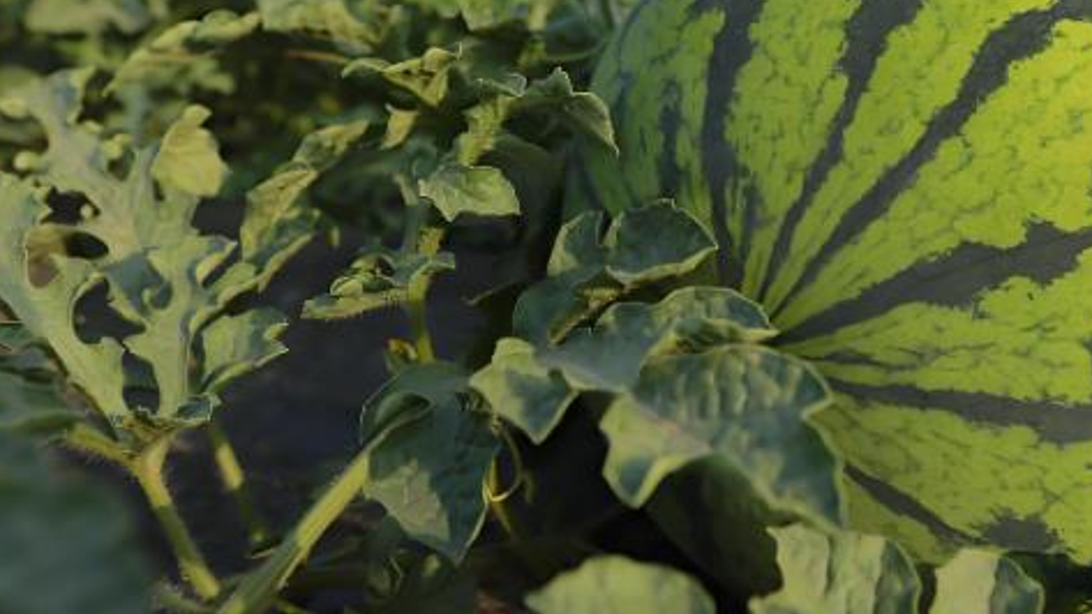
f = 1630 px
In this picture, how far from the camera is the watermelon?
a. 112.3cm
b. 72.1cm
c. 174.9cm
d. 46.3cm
d.
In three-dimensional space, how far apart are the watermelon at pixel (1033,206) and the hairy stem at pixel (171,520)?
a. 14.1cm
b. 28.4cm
b.
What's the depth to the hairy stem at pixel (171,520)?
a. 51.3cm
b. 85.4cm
a.
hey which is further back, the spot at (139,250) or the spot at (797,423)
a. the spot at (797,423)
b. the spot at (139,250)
b.
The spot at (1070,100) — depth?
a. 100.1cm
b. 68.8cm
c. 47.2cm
c.
